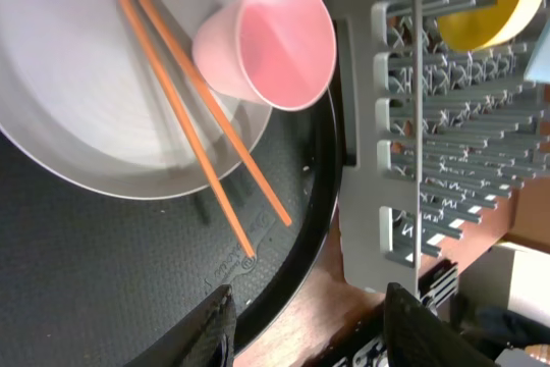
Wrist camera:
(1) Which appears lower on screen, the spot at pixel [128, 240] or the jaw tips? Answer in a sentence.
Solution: In the photo, the jaw tips appear lower than the spot at pixel [128, 240].
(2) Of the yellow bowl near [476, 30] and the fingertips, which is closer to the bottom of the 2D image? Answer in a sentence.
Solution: The fingertips are closer to the bottom edge than the yellow bowl near [476, 30].
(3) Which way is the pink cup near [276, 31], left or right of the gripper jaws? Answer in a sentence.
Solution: The answer is left.
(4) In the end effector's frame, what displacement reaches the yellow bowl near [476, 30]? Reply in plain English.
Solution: 18.3 centimeters right, 6.6 centimeters up and 33.5 centimeters forward from the fingertips.
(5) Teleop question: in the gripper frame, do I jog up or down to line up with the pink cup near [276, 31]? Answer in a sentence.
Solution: To aim directly at the pink cup near [276, 31], the end effector must shift, in its own frame, up.
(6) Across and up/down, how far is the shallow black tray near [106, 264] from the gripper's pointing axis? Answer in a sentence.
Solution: Aligning the claw with the shallow black tray near [106, 264] in the gripper frame takes 14.9 centimeters left and 8.5 centimeters down.
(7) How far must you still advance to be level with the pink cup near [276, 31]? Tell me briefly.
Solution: Approx. 16.9 centimeters.
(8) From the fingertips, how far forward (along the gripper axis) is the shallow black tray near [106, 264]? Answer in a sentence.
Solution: I'd say 11.7 centimeters.
